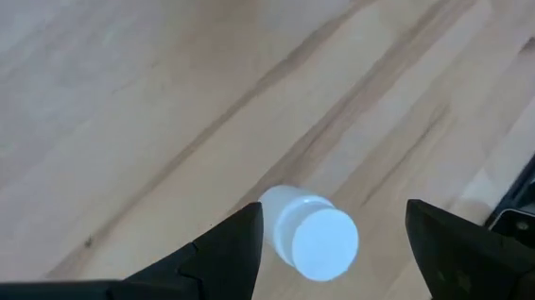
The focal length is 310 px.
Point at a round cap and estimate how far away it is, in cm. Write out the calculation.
Pixel: (326, 237)
Edges: (325, 208), (325, 280)
Apparent span = 280 - 208 = 72 px
Real span ≈ 3.4 cm
Depth = focal length * real span / apparent span = 310 * 3.4 / 72 = 14.6 cm
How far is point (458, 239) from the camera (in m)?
0.075
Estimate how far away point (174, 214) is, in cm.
18.2
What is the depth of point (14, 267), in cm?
15.4
